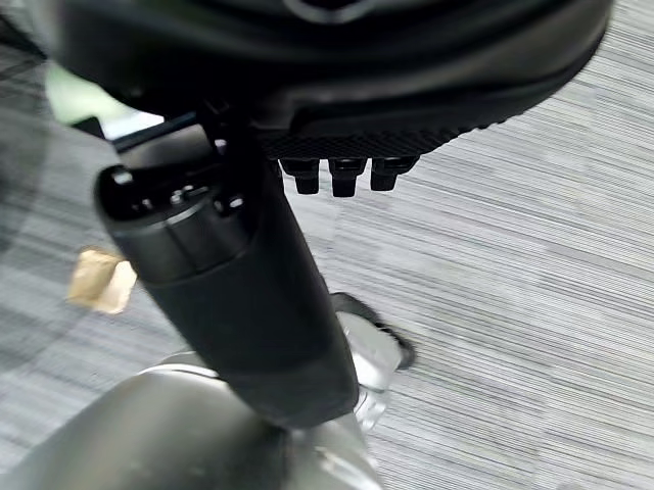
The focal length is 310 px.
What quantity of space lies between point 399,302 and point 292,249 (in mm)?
590

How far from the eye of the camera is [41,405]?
593 mm

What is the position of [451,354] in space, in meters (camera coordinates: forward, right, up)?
(0.609, 0.247, -0.197)

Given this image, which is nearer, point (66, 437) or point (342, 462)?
point (66, 437)

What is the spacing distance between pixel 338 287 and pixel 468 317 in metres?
0.268

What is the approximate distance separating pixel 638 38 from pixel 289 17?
1.142 meters

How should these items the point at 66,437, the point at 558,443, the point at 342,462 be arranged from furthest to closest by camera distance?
the point at 558,443, the point at 342,462, the point at 66,437

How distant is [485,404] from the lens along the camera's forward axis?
59.3 cm

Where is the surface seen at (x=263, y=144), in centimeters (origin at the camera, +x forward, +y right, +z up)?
(7.2, -1.5, 2.6)

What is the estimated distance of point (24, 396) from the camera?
0.597m

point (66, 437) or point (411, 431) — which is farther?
point (411, 431)

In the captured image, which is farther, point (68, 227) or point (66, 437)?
point (68, 227)

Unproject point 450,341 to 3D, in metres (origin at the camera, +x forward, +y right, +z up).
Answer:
(0.614, 0.247, -0.172)

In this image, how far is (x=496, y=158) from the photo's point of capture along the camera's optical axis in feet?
2.231

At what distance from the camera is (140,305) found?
62.6 cm

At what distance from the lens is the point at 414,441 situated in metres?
0.585

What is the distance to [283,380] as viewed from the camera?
0.282 ft

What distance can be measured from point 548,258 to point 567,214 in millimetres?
108

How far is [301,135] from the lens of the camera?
6.5cm

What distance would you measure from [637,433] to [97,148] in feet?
4.161

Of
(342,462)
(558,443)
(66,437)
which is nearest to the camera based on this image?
(66,437)

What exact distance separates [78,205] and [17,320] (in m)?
0.262

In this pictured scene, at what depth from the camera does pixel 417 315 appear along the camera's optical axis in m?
0.624
